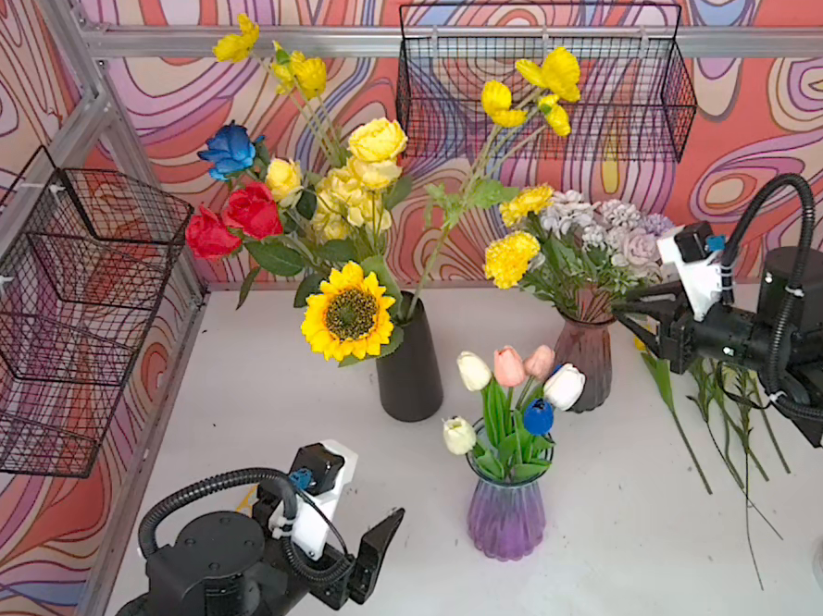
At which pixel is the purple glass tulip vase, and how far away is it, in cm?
(505, 524), 96.5 cm
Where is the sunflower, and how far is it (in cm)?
(346, 320), 66.7 cm
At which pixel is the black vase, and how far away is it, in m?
(405, 392), 1.032 m
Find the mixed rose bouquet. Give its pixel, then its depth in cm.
(273, 221), 69.4 cm
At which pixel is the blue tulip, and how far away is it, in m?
(541, 414), 0.672 m
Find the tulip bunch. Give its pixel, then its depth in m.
(519, 396), 0.774 m
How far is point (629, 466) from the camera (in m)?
0.993
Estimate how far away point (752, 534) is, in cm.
93.1
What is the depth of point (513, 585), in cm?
88.8
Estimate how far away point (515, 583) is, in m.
0.884
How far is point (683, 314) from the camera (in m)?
0.680
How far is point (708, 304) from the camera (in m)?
0.685
